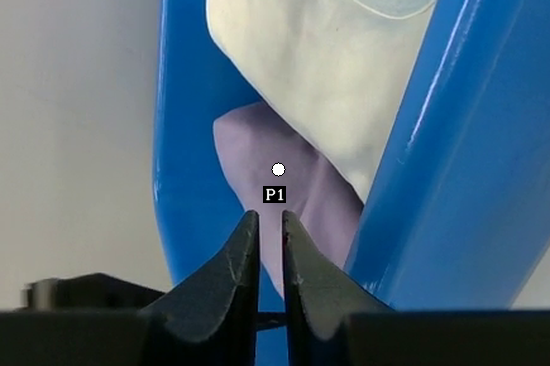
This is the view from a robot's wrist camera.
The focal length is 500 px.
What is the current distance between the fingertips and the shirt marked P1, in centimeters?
Around 18.5 cm.
